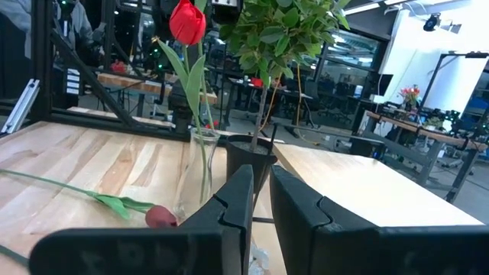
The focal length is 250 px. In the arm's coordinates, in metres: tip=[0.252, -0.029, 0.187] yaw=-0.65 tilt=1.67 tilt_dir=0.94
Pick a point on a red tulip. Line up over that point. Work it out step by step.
Red tulip: at (187, 21)
Where the gripper would land: below the image
Gap right in the image ≈ -0.089 m
Gap up in the image ≈ 0.200 m
Image right, in the arm's axes = (cos(yaw), sin(yaw)) = (cos(-0.65), sin(-0.65)) = (0.796, -0.605)
Image up, in the arm's axes = (-sin(yaw), cos(yaw)) = (0.605, 0.796)
Move = gap right × image right + gap up × image up = -0.089 × (0.796, -0.605) + 0.200 × (0.605, 0.796) = (0.050, 0.213) m
New position = tip + move = (0.252, -0.029) + (0.050, 0.213) = (0.302, 0.184) m
Length of the move = √(0.050² + 0.213²) = 0.219 m
Lined up before moving (within 0.02 m)? 0.219 ≥ 0.02, so no
